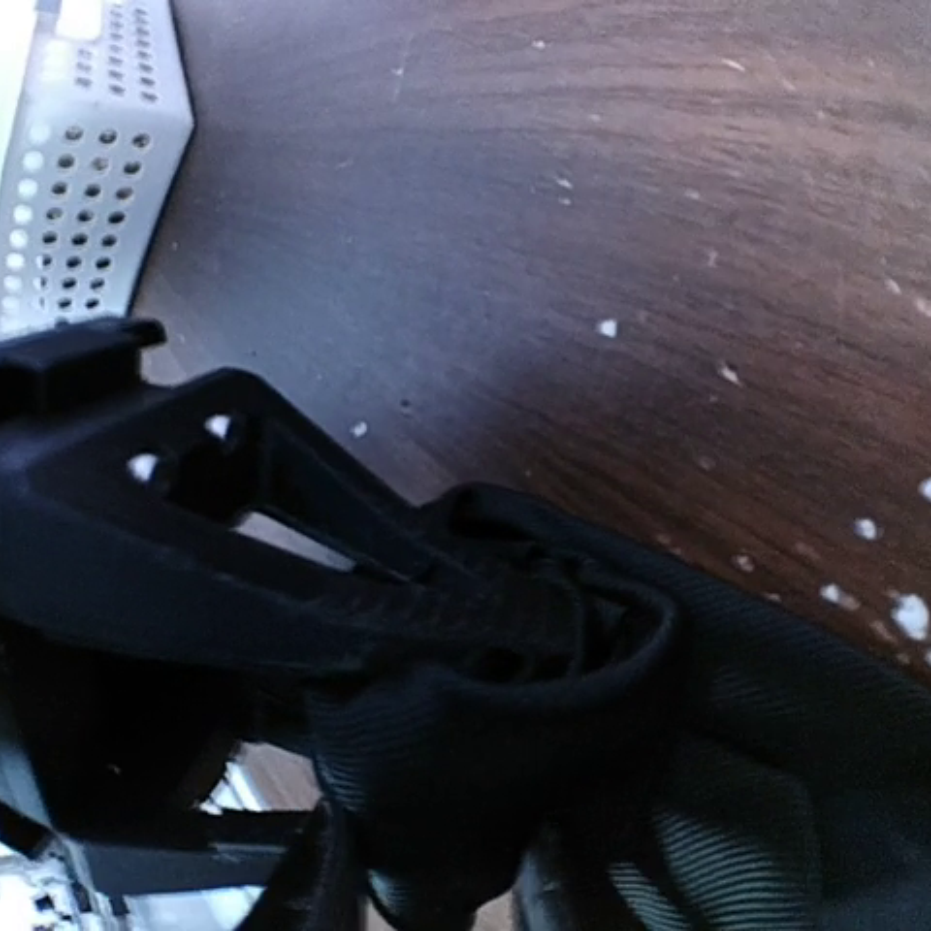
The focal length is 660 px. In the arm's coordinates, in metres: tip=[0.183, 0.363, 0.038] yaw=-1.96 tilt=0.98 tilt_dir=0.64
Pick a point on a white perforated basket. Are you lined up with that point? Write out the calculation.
White perforated basket: pixel (101, 125)
Going straight down, the gripper lands at: (556, 765)
Error right in the picture ~ -0.187 m
Error up in the picture ~ 0.202 m
Picture right, in the arm's axes = (cos(yaw), sin(yaw)) = (cos(-1.96), sin(-1.96)) = (-0.379, -0.925)
Picture up, in the arm's axes = (-sin(yaw), cos(yaw)) = (0.925, -0.379)
Move = error right * picture right + error up * picture up = -0.187 * (-0.379, -0.925) + 0.202 * (0.925, -0.379) = (0.258, 0.096) m
Target = tip + move = (0.183, 0.363) + (0.258, 0.096) = (0.441, 0.459) m
Distance to move = sqrt(0.258**2 + 0.096**2) = 0.275 m
Lined up (within 0.02 m)? 0.275 >= 0.02, so no
